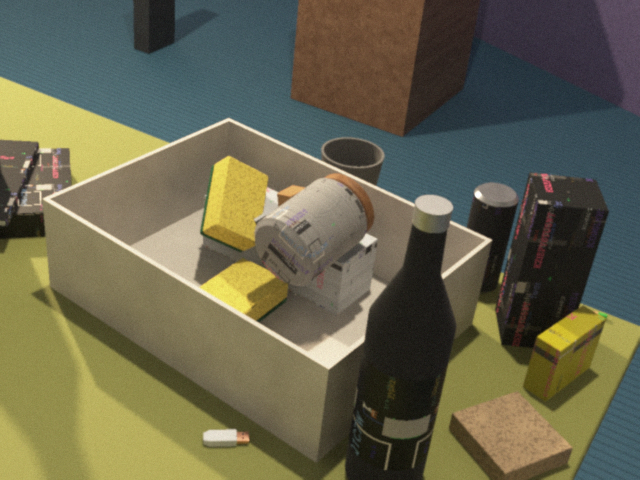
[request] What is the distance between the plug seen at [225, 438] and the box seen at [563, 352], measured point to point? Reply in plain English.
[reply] The real-world distance between the plug seen at [225, 438] and the box seen at [563, 352] is approximately 0.360 meters.
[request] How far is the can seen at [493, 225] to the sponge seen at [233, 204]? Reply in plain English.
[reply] The direct distance between the can seen at [493, 225] and the sponge seen at [233, 204] works out to 0.307 meters.
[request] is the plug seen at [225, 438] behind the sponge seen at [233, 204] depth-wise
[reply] No.
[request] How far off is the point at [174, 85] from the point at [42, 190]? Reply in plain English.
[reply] Between the point at [42, 190] and the point at [174, 85], the distance is 2.488 meters.
